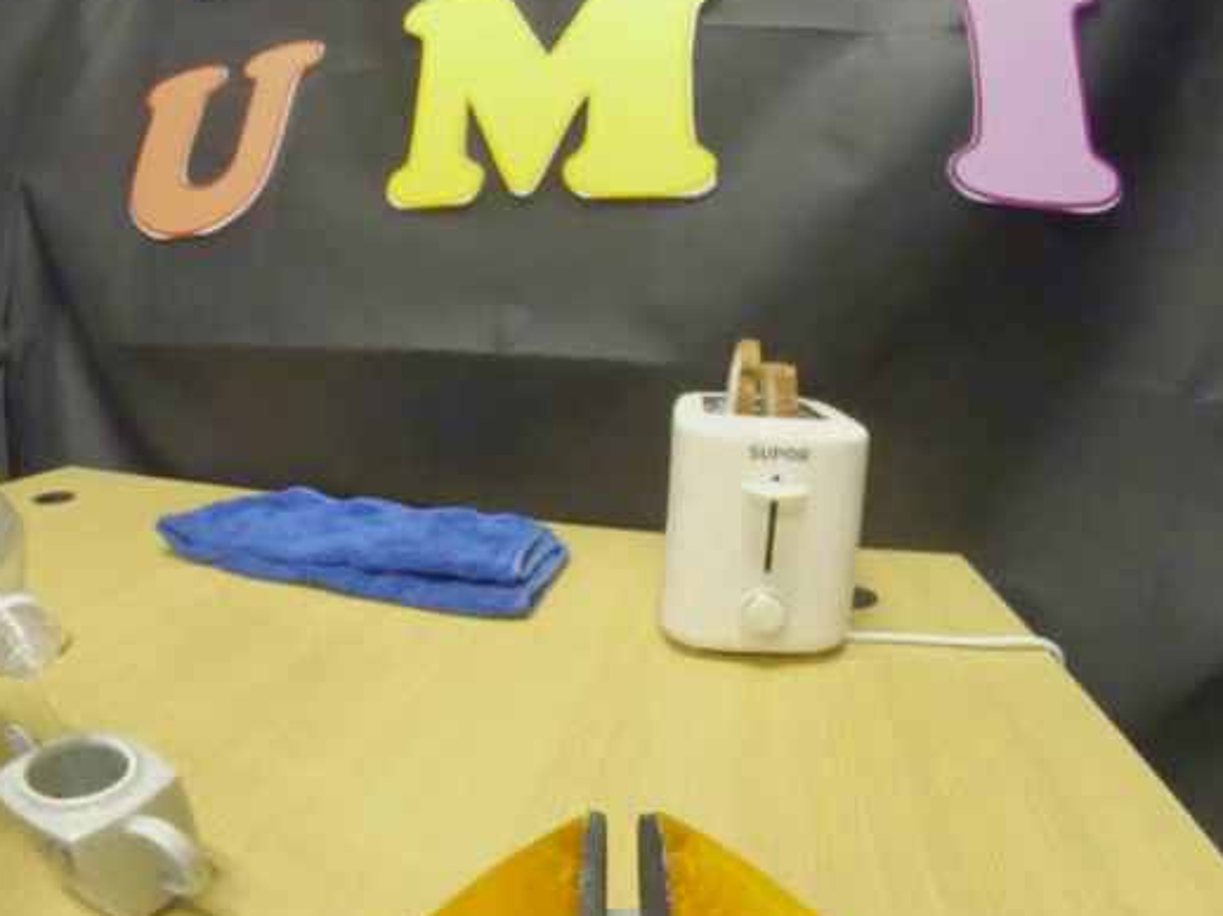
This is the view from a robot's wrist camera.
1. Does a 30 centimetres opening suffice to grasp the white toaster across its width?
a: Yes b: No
a
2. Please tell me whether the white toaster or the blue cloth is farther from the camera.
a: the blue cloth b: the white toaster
a
